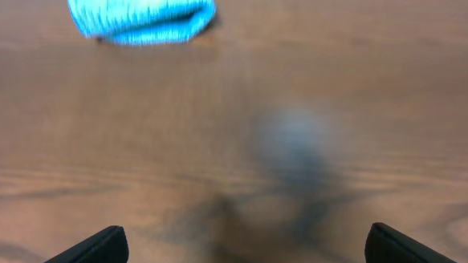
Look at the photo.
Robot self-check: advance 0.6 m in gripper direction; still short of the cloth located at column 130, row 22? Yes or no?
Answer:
no
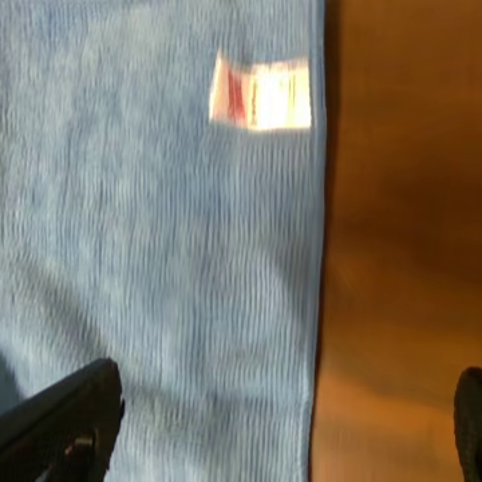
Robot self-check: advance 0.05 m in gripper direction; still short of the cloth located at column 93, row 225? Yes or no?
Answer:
yes
